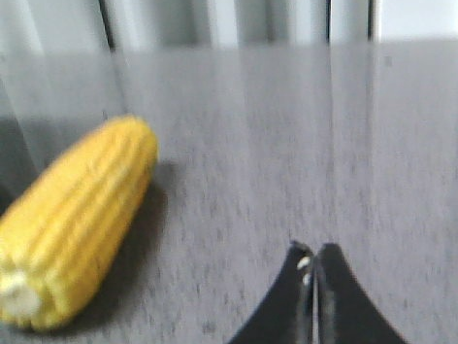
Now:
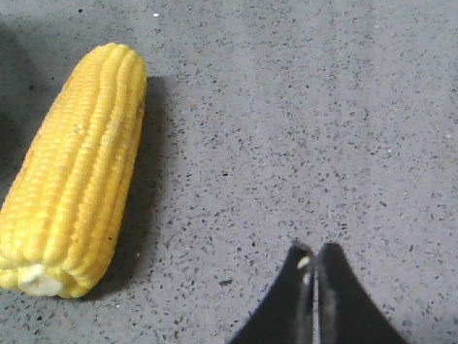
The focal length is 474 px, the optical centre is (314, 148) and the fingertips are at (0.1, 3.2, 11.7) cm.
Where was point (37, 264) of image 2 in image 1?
[22, 272]
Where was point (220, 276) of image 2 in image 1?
[204, 324]
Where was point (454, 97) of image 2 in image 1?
[445, 185]
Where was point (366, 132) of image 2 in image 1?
[360, 208]
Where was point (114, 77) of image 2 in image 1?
[129, 136]
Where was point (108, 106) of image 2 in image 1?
[119, 155]
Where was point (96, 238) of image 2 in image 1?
[86, 258]
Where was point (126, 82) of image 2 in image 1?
[139, 144]
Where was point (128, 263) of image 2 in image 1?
[109, 307]
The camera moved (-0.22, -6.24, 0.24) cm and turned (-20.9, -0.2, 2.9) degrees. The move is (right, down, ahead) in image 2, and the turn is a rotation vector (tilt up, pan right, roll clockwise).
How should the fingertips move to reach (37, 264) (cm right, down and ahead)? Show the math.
Match in image 1: (22, 272)
Lens distortion: small
Corrected for the turn = (22, 272) rotated by (20.9, 0.2, -2.9) degrees = (36, 110)
Parallax in y = 110 - 264 = -154 px
Pixels from centre = 110 - 148 = -38 px
Depth = (focal length * move down - pixels from centre * move ahead) / parallax = (474 * (-6.24) - (-38) * 0.24) / (-154) = (-2957.76 - (-9.12)) / (-154) = -2948.64 / (-154) = 19.1 cm
Right of the camera = (x - centre x) * depth / focal length = (37 - 314) * 19.1 / 474 = -11.2 cm
Down from the camera = (y - centre y) * depth / focal length = (264 - 148) * 19.1 / 474 = 4.7 cm
From the fingertips = (right, down, depth) - fingertips = (-11.2, 4.7, 19.1) - (0.1, 3.2, 11.7) = (-11.3, 1.5, 7.4) cm
Is that point where the fingertips would close? no
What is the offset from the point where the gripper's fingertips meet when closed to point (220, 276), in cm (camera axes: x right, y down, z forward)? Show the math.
Match in image 1: (204, 324)
Lens distortion: small
Corrected for the turn = (204, 324) rotated by (20.9, 0.2, -2.9) degrees = (217, 148)
Parallax in y = 148 - 276 = -128 px
Pixels from centre = 148 - 148 = 0 px
Depth = (focal length * move down - pixels from centre * move ahead) / parallax = (474 * (-6.24) - 0 * 0.24) / (-128) = (-2957.76 - 0) / (-128) = -2957.76 / (-128) = 23.1 cm
Right of the camera = (x - centre x) * depth / focal length = (220 - 314) * 23.1 / 474 = -4.6 cm
Down from the camera = (y - centre y) * depth / focal length = (276 - 148) * 23.1 / 474 = 6.2 cm
From the fingertips = (right, down, depth) - fingertips = (-4.6, 6.2, 23.1) - (0.1, 3.2, 11.7) = (-4.7, 3.0, 11.4) cm
Is that point where the fingertips would close? no
